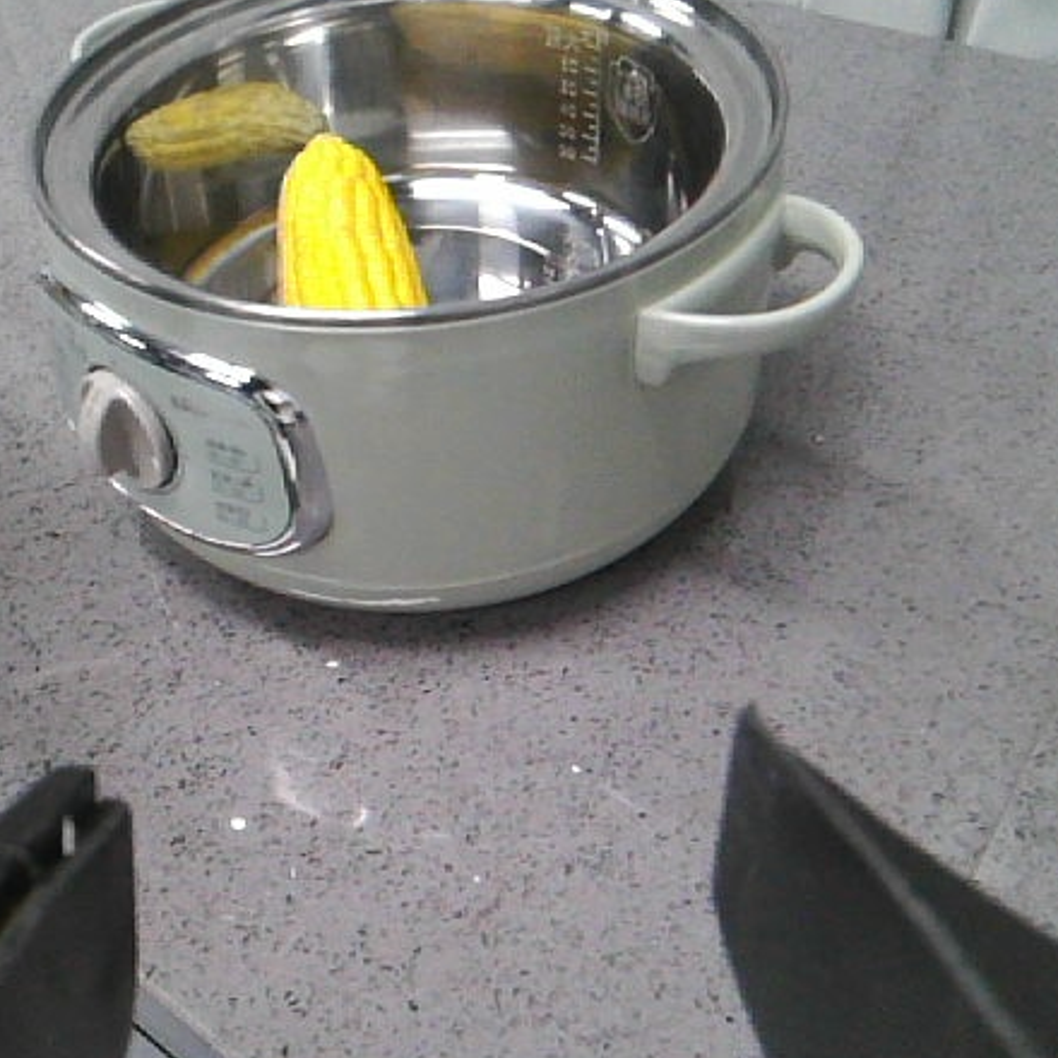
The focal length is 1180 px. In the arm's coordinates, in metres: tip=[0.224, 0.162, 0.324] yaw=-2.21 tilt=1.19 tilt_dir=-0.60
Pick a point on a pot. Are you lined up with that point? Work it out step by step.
Pot: pixel (453, 448)
Going straight down, the gripper lands: below the image
Error right in the image ≈ 0.002 m
Error up in the image ≈ 0.191 m
Image right, in the arm's axes = (cos(yaw), sin(yaw)) = (cos(-2.21), sin(-2.21)) = (-0.597, -0.803)
Image up, in the arm's axes = (-sin(yaw), cos(yaw)) = (0.803, -0.597)
Move = error right · image right + error up · image up = 0.002 · (-0.597, -0.803) + 0.191 · (0.803, -0.597) = (0.152, -0.116) m
Target = tip + move = (0.224, 0.162) + (0.152, -0.116) = (0.376, 0.046) m
Length of the move = √(0.152² + (-0.116)²) = 0.191 m
Lined up (within 0.02 m)? 0.191 ≥ 0.02, so no
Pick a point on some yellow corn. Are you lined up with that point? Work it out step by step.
Yellow corn: pixel (340, 229)
Going straight down, the gripper lands: below the image
Error right in the image ≈ -0.032 m
Error up in the image ≈ 0.304 m
Image right, in the arm's axes = (cos(yaw), sin(yaw)) = (cos(-2.21), sin(-2.21)) = (-0.597, -0.803)
Image up, in the arm's axes = (-sin(yaw), cos(yaw)) = (0.803, -0.597)
Move = error right · image right + error up · image up = -0.032 · (-0.597, -0.803) + 0.304 · (0.803, -0.597) = (0.263, -0.156) m
Target = tip + move = (0.224, 0.162) + (0.263, -0.156) = (0.487, 0.006) m
Length of the move = √(0.263² + (-0.156)²) = 0.306 m
Lined up (within 0.02 m)? 0.306 ≥ 0.02, so no
